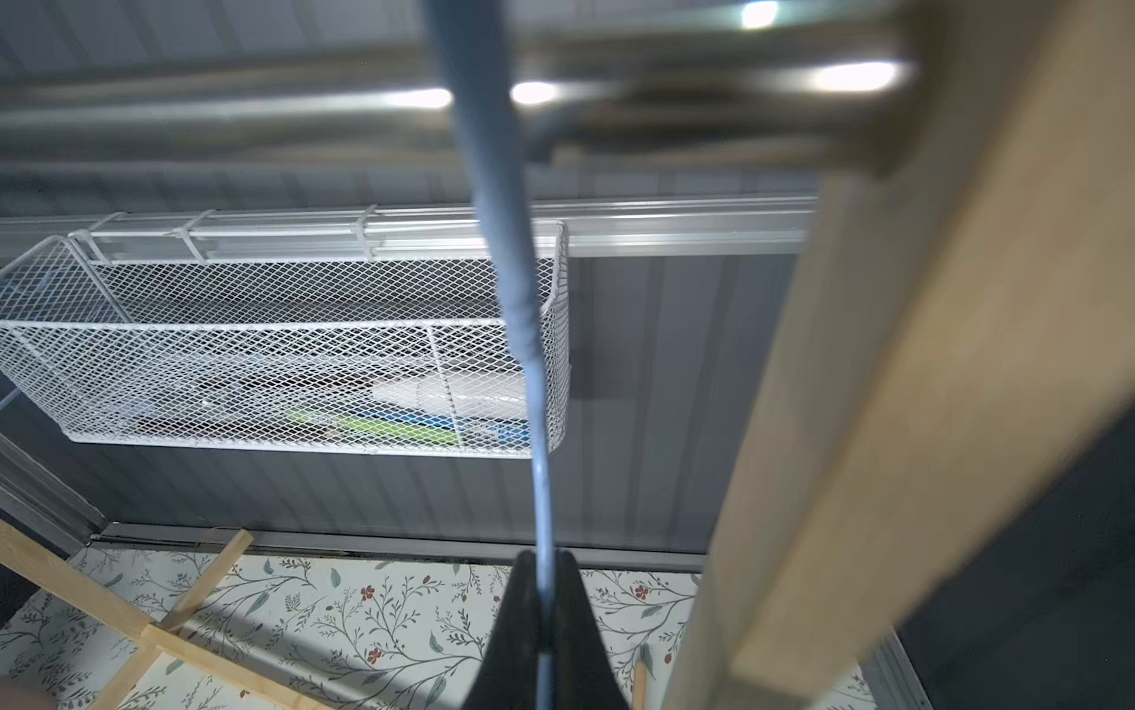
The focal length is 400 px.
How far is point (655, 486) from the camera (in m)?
0.493
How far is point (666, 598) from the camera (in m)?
0.513
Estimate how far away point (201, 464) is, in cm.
54.5
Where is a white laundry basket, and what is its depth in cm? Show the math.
Location: (392, 373)
Edges: (261, 449), (269, 258)
Size in the image = √((269 − 261)² + (449 − 258)²) = 191 px
Physical size ≈ 13.5 cm
Distance from the camera = focal length × physical size ÷ size in the image = 400 × 13.5 ÷ 191 = 28.3 cm
